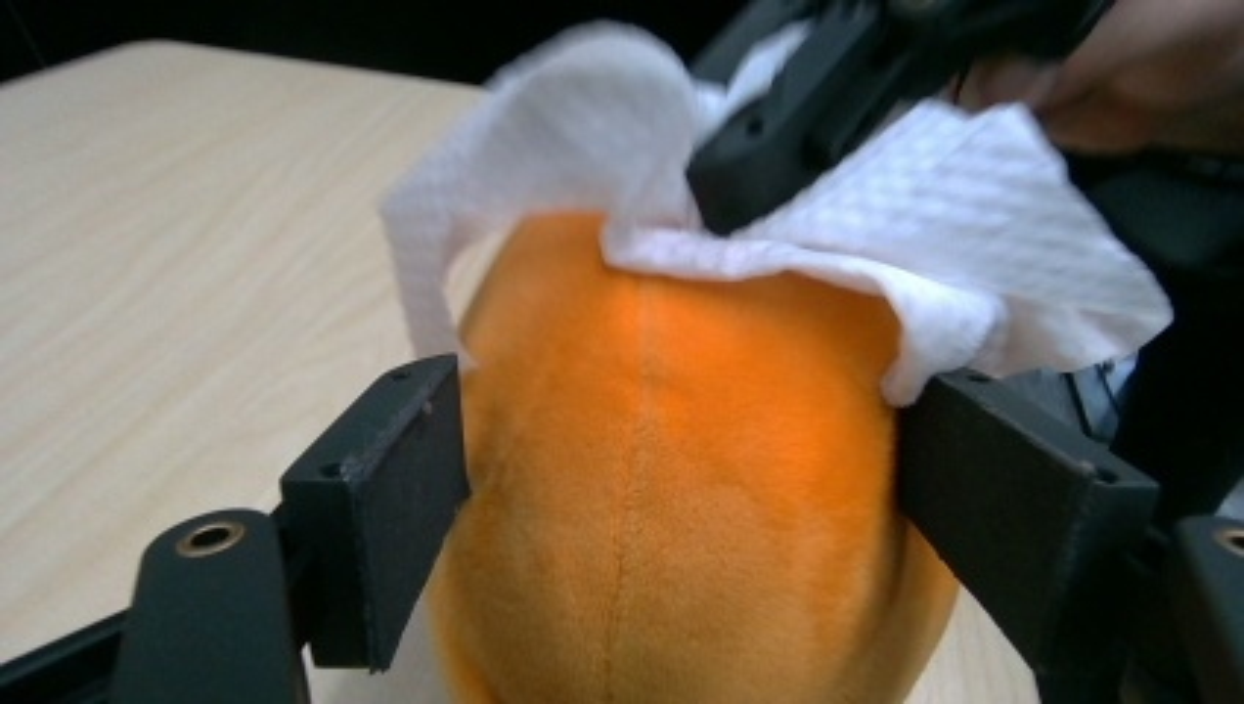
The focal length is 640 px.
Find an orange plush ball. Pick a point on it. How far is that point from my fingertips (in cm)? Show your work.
Where the fingertips would meet: pixel (675, 394), depth ~ 11.4 cm
Orange plush ball: pixel (685, 564), depth ~ 9.3 cm
Forward = object depth - fingertip depth = 9.3 - 11.4 = -2.1 cm
Right of the fingertips ~ 0.0 cm
Down from the fingertips ~ 2.4 cm
Straight-line distance = sqrt(forward**2 + right**2 + down**2) = sqrt((-2.1)**2 + 0.0**2 + 2.4**2) = 3.2 cm
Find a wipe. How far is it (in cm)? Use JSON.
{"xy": [949, 224], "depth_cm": 9.9}
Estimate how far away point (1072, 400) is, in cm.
127.7
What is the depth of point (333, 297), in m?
0.273
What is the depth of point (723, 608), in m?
0.092
